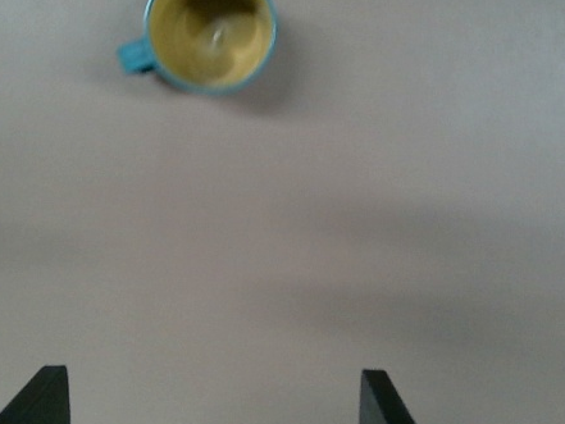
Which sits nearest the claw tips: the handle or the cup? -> the handle
